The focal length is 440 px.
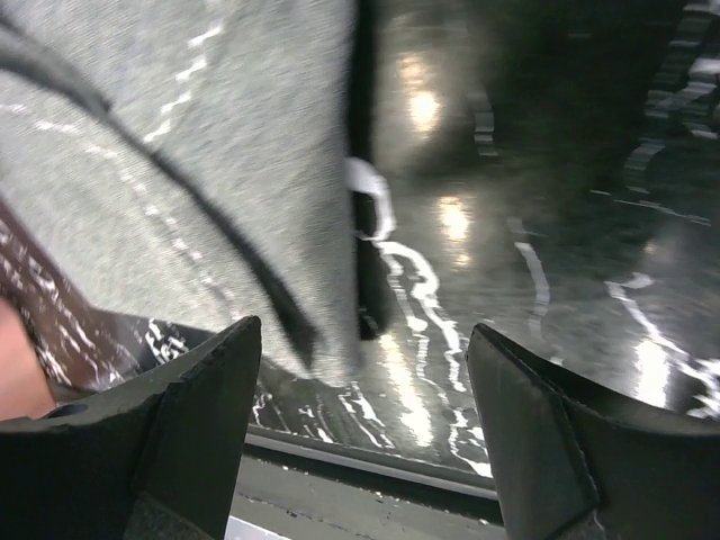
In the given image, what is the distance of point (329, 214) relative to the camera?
0.560ft

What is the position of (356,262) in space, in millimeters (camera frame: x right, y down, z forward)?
(-4, -5, 188)

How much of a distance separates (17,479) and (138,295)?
0.216m

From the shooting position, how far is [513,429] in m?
0.105

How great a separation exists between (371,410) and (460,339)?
0.278 feet

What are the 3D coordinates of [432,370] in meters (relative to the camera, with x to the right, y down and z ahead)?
(0.032, 0.045, 0.206)

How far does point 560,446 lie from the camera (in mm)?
80

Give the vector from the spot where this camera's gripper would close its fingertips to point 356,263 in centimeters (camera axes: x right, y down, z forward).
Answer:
(-0.2, -2.4, 4.0)

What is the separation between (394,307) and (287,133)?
8.5 cm

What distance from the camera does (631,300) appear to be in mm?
144

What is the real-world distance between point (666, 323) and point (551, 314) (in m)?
0.035

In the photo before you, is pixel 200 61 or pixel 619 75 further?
pixel 200 61

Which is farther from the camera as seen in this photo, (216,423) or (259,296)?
(259,296)

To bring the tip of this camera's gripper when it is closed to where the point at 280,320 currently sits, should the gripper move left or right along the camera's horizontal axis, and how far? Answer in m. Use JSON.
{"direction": "left", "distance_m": 0.036}

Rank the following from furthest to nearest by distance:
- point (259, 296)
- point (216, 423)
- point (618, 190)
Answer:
1. point (259, 296)
2. point (618, 190)
3. point (216, 423)

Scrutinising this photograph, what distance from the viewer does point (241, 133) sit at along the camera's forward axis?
0.177 meters

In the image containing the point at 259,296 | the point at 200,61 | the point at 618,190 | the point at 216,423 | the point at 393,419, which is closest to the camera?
the point at 216,423

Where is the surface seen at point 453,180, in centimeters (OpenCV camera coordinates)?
(3.0, -3.2, 15.0)

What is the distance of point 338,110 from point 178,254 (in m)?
0.105

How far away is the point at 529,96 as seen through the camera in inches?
4.93

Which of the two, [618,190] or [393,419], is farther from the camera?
[393,419]

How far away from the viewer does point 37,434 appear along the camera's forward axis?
51 mm

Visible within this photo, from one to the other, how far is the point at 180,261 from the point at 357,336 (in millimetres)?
90

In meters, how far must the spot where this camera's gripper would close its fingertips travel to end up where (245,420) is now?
0.045

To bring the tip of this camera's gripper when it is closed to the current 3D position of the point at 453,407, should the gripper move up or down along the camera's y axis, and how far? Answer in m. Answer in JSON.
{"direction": "down", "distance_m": 0.045}

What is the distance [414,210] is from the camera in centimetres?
16.4

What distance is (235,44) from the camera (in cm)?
15.9
